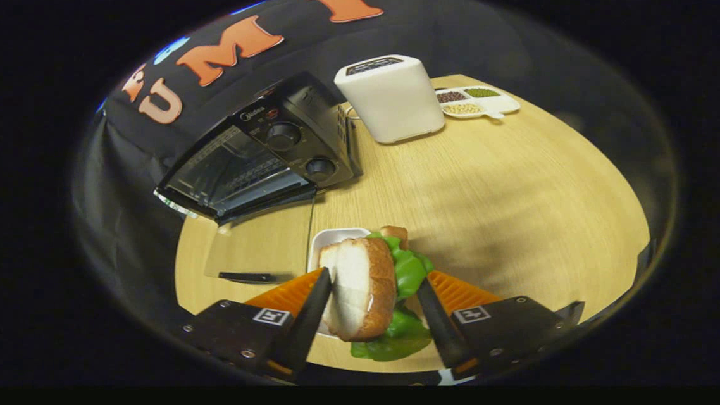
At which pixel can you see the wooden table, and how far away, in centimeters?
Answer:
(x=500, y=199), 19.2 centimeters
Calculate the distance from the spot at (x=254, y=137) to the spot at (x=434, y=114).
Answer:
24.2 centimeters
